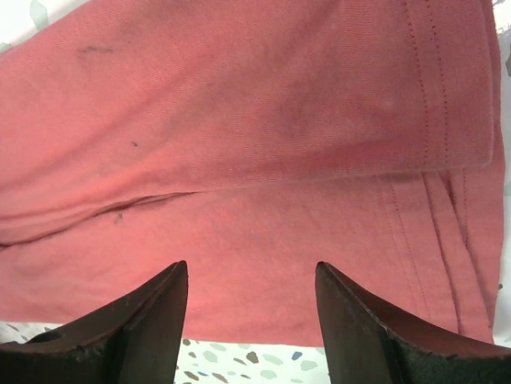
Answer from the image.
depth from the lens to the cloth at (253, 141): 7 in
